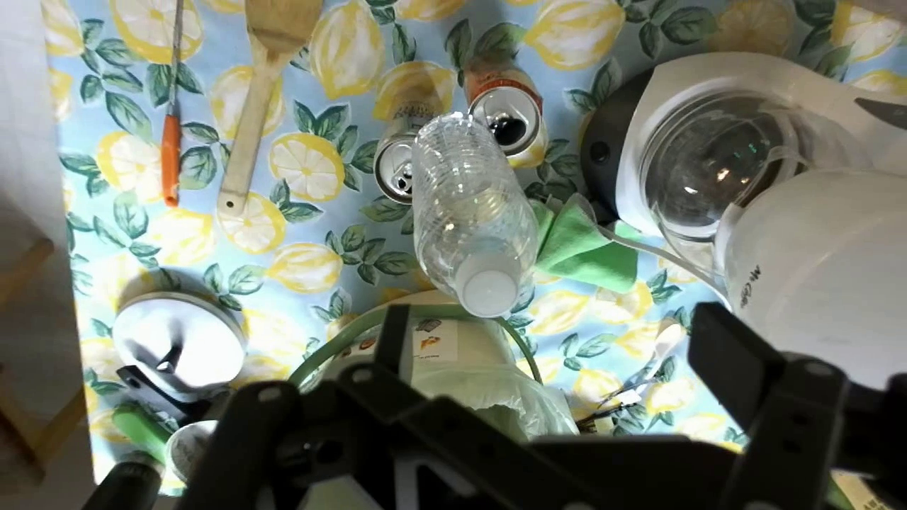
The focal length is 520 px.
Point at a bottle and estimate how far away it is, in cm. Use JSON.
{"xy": [477, 229], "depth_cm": 23.9}
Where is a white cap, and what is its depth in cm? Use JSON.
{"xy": [486, 280], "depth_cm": 21.8}
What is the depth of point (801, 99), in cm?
44.5
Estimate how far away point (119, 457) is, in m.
0.791
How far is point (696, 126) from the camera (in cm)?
46.7
